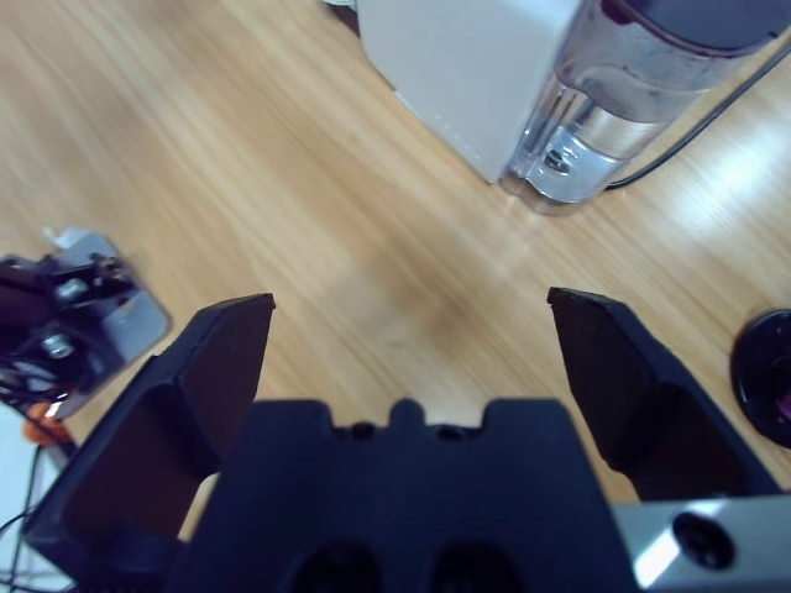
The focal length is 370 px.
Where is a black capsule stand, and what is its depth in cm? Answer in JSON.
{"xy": [766, 389], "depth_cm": 27.2}
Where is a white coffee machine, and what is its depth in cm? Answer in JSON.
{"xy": [457, 63], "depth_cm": 24.2}
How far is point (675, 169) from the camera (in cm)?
31.7
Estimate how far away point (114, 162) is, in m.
0.315
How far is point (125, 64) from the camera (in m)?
0.335
